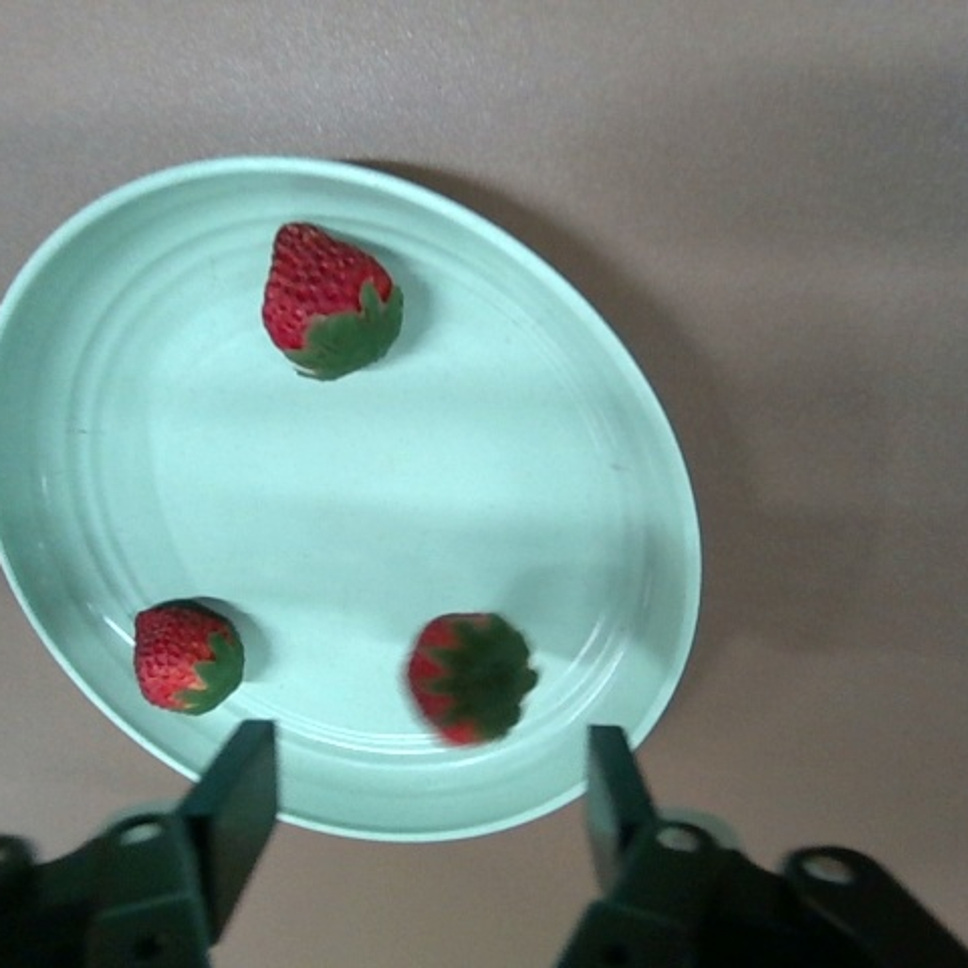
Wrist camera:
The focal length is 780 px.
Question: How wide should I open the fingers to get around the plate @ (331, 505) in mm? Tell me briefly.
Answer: Width-wise, the plate @ (331, 505) comes in at 194 mm.

